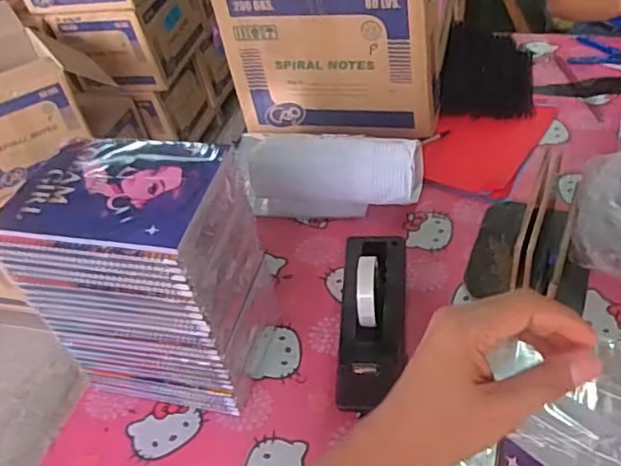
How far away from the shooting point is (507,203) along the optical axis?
35.72 inches

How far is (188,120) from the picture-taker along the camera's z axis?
2.639 m

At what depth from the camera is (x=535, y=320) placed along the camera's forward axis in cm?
31.7

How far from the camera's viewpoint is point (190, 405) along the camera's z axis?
74.0 centimetres

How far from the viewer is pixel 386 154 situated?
896 mm

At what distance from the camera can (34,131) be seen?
193.5 cm

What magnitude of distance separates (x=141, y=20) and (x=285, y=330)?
1.770m

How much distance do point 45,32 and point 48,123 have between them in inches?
24.01

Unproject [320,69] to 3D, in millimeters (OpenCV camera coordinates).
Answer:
(17, -274, 1018)

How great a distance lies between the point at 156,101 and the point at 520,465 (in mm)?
2225

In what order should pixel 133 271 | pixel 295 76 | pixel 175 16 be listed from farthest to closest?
pixel 175 16 > pixel 295 76 > pixel 133 271

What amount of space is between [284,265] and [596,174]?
45.3 cm

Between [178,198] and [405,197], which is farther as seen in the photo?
[405,197]

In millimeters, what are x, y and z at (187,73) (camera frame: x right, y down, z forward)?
(-529, -685, 2644)

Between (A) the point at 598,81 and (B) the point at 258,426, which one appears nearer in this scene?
(B) the point at 258,426

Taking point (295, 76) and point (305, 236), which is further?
point (295, 76)

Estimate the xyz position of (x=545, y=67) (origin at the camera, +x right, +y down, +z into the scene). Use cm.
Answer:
(46.9, -32.9, 118.1)

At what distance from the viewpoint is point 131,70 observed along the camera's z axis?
229.9cm

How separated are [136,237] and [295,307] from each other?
1.096ft

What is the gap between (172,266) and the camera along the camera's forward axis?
53.7 cm

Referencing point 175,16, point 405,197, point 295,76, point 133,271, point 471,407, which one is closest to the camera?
point 471,407

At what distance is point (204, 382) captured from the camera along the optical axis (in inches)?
27.32

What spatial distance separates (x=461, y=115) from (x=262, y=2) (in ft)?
1.299
